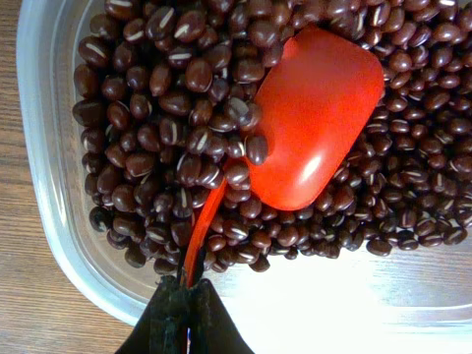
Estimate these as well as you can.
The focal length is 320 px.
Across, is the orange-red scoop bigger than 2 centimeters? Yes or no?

Yes

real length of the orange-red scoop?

5.5 centimeters

